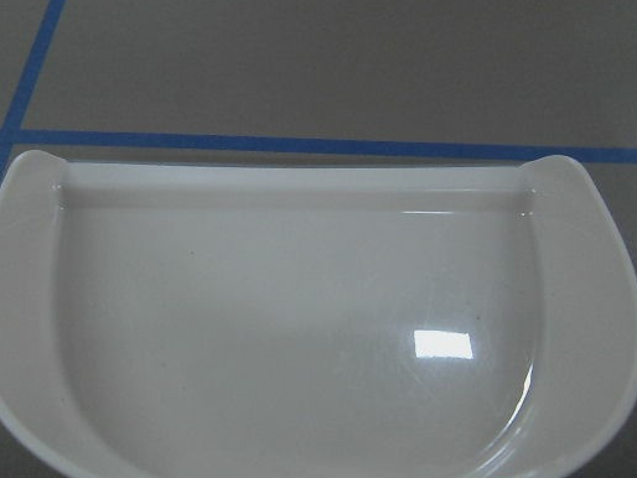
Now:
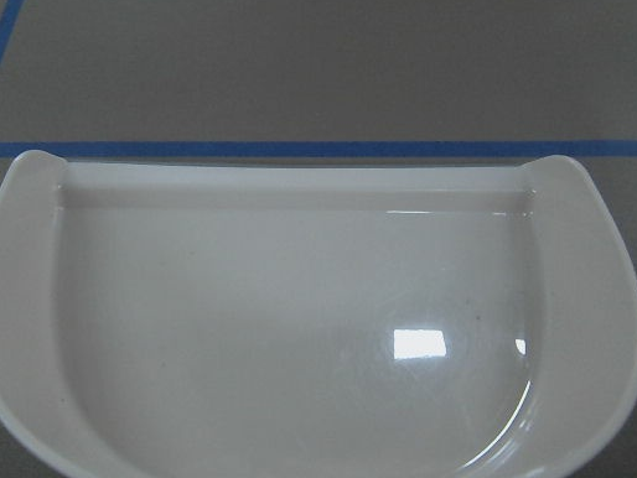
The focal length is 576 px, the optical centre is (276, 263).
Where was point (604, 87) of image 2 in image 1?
[621, 97]
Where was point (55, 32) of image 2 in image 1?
[98, 27]
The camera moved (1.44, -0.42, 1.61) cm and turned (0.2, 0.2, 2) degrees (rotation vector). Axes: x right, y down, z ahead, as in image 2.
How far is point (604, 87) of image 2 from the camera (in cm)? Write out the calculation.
Same point in image 1: (621, 97)
Lens distortion: small
Without the rotation = (621, 97) rotated by (-0.2, -0.2, -2) degrees = (612, 88)
Disparity in x = 612 - 604 = 8 px, too small to triangulate
Depth by eye ≈ 30.2 cm
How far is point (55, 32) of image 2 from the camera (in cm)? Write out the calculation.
Same point in image 1: (98, 27)
Lens distortion: small
Without the rotation = (98, 27) rotated by (-0.2, -0.2, -2) degrees = (88, 35)
Disparity in x = 88 - 55 = 33 px
Pixels from centre = 88 - 276 = -188 px
Depth = (focal length · move right - pixels from centre · move ahead) / disparity = (576 · 1.44 - (-188) · 1.61) / 33 = (829.44 - (-302.68)) / 33 = 1132.12 / 33 = 34.3 cm
